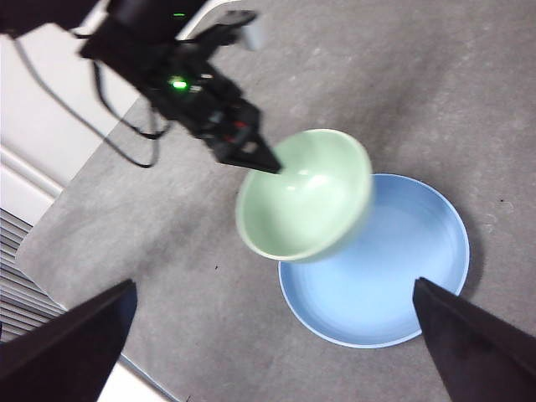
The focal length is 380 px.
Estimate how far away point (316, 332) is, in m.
0.376
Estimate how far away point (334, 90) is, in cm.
59.7
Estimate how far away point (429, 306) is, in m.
0.110
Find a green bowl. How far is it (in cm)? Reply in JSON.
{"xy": [306, 193], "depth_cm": 41.6}
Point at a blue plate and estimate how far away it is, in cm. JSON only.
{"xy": [386, 276], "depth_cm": 39.5}
